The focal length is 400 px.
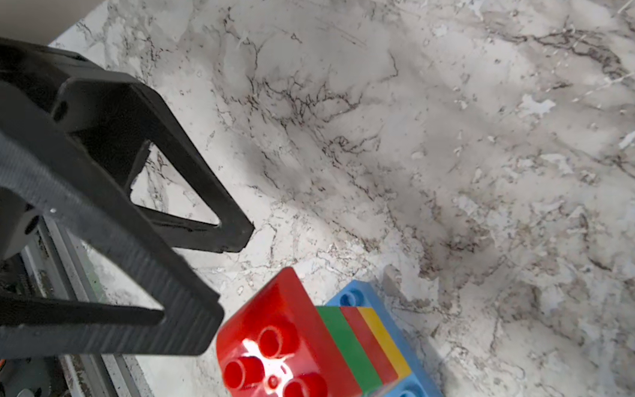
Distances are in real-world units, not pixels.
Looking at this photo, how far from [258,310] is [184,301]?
0.135 ft

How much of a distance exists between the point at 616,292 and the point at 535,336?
0.116 ft

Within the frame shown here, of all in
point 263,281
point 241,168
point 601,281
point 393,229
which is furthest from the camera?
point 241,168

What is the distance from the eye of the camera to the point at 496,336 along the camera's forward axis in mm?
180

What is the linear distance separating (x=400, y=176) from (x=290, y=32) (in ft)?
0.43

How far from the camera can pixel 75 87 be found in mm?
124

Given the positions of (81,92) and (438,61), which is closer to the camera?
(81,92)

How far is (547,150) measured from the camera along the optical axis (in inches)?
7.40

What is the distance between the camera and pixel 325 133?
0.25m

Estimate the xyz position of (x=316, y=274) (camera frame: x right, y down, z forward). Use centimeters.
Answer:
(-0.1, 4.1, 23.0)

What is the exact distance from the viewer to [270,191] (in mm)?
259

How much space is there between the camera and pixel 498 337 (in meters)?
0.18

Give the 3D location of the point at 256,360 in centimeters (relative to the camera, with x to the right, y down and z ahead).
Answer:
(-1.9, 4.8, 12.5)

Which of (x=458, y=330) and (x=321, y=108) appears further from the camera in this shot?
(x=321, y=108)

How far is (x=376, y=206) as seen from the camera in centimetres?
22.2

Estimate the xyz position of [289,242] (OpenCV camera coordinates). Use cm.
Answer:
(-1.7, 2.5, 24.3)

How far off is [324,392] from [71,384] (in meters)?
0.28

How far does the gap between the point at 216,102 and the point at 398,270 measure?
0.18m

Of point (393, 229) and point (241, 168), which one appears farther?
point (241, 168)

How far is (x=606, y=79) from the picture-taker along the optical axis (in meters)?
0.18

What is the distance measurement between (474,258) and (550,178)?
4.8cm

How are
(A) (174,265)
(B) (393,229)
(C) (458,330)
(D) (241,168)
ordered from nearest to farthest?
(A) (174,265) → (C) (458,330) → (B) (393,229) → (D) (241,168)

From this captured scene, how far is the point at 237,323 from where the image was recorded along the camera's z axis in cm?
13.4
